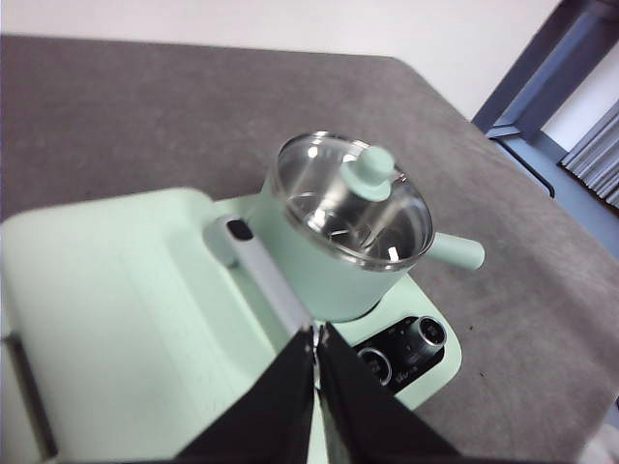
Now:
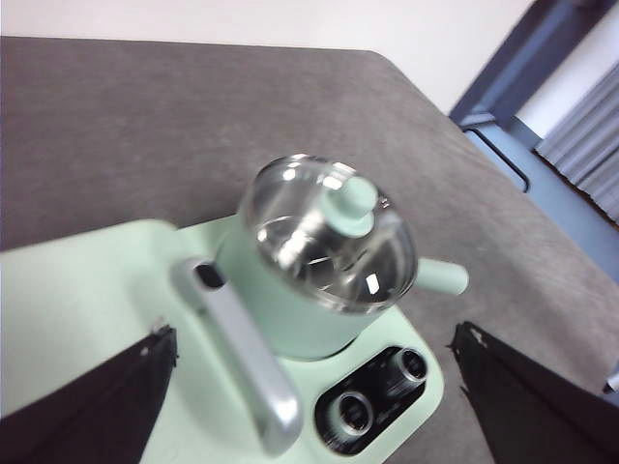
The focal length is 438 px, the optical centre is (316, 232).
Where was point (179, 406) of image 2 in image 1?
[214, 344]
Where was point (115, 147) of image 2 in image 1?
[152, 135]
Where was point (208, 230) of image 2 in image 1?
[238, 204]
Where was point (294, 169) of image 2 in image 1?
[317, 147]
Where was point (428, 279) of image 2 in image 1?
[445, 250]
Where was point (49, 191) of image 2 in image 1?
[94, 171]
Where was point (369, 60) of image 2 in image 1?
[391, 65]
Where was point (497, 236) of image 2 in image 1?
[518, 230]
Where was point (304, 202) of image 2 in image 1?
[326, 179]
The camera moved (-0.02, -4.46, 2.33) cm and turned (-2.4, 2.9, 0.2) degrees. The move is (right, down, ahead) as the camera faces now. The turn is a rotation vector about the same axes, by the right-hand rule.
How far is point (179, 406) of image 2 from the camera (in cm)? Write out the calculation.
Match in image 1: (214, 344)
Lens distortion: small
With the camera's turn undone = (214, 344) rotated by (2.4, -2.9, -0.2) degrees = (192, 326)
Shift in y = 326 - 406 = -80 px
Pixels from centre = 326 - 232 = 94 px
Depth = (focal length * move down - pixels from centre * move ahead) / shift = (438 * (-4.46) - 94 * 2.33) / (-80) = (-1953.48 - 219.02) / (-80) = -2172.5 / (-80) = 27.2 cm
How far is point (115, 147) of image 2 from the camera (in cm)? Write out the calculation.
Match in image 1: (152, 135)
Lens distortion: small
With the camera's turn undone = (152, 135) rotated by (2.4, -2.9, -0.2) degrees = (124, 114)
Shift in y = 114 - 147 = -33 px
Pixels from centre = 114 - 232 = -118 px
Depth = (focal length * move down - pixels from centre * move ahead) / shift = (438 * (-4.46) - (-118) * 2.33) / (-33) = (-1953.48 - (-274.94)) / (-33) = -1678.54 / (-33) = 50.9 cm
